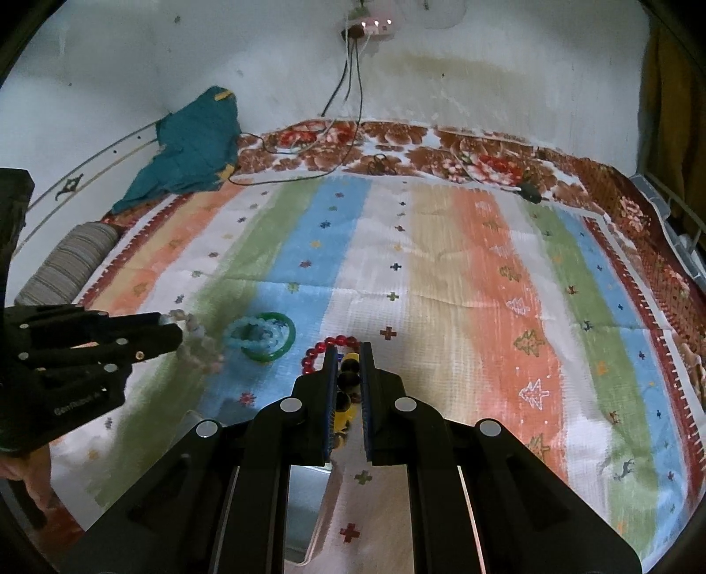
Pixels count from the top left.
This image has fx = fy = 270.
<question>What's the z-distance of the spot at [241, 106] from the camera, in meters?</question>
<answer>0.845 m</answer>
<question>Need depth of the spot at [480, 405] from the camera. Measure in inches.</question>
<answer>9.8 in</answer>
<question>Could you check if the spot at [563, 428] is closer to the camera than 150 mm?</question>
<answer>Nope</answer>
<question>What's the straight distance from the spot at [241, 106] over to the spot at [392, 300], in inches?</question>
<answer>40.2 in</answer>
